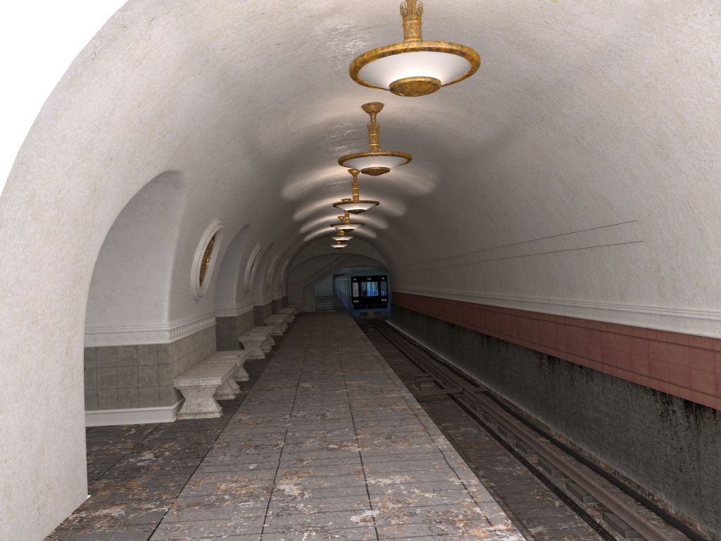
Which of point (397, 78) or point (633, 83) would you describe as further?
point (633, 83)

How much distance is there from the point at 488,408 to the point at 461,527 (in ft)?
26.0

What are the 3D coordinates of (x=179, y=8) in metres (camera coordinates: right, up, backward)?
(-1.16, 1.68, -4.00)

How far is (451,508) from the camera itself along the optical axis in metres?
4.46

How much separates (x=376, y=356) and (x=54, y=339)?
9286mm

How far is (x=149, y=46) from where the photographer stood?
4095 millimetres

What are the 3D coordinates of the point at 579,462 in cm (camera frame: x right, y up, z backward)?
(305, -268, -872)

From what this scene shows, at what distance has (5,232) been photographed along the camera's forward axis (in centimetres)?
361

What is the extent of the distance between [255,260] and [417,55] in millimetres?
11913

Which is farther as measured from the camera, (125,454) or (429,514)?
(125,454)

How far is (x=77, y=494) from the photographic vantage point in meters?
4.82

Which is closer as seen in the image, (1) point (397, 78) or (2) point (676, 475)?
(1) point (397, 78)

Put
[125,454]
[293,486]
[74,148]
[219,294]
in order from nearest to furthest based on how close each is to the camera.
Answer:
1. [74,148]
2. [293,486]
3. [125,454]
4. [219,294]

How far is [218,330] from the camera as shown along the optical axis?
541 inches

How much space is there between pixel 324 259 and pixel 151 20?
96.7 ft

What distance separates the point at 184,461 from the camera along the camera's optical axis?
5.97m

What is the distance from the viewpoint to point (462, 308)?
54.3 ft

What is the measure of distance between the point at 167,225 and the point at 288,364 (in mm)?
5837

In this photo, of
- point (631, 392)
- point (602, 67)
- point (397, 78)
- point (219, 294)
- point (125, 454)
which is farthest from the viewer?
point (219, 294)

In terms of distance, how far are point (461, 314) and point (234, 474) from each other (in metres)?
11.8

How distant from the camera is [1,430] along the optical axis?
3734 mm

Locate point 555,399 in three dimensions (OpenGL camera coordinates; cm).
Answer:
(322, -212, -1029)

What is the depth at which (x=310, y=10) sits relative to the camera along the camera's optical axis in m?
5.12
